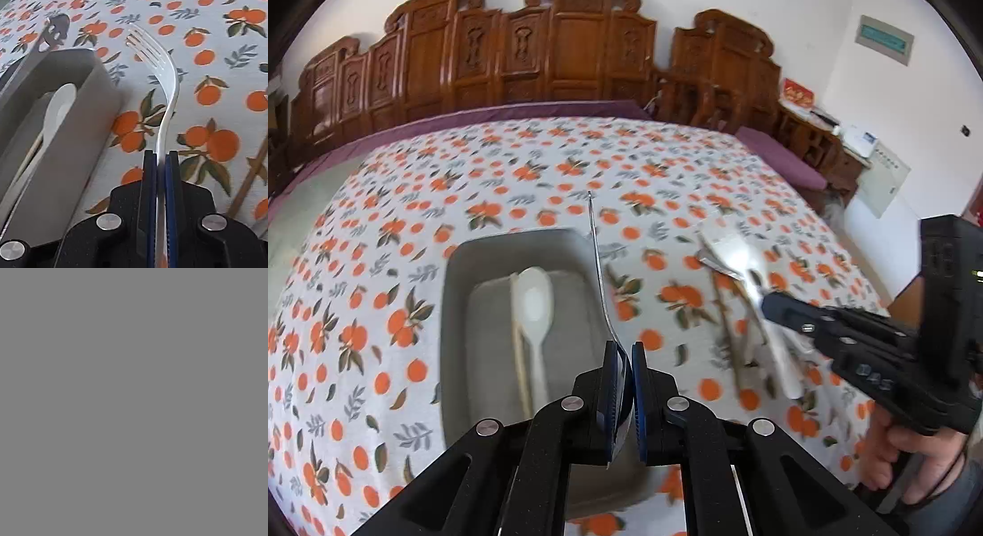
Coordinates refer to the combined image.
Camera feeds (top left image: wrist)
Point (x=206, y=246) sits 7.8 centimetres from the camera.
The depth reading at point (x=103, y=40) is 37.4 centimetres.
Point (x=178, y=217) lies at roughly 8.8 centimetres from the camera.
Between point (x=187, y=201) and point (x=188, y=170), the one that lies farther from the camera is point (x=188, y=170).
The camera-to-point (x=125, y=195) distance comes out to 10.0 centimetres.
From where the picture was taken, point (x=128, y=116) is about 27.3 centimetres away.
